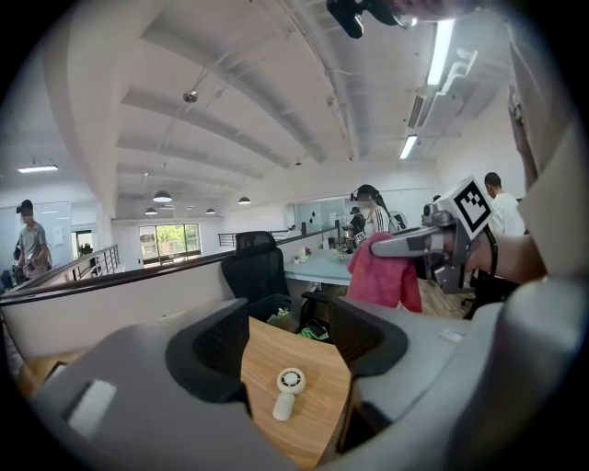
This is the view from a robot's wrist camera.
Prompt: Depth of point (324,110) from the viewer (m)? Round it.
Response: Looks like 2.4 m.

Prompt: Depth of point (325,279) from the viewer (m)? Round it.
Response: Looks like 1.1 m.

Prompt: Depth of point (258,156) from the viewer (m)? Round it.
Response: Looks like 4.5 m.

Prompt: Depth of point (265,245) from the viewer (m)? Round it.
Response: Looks like 1.1 m.

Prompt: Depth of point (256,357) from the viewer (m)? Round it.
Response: Looks like 0.4 m.

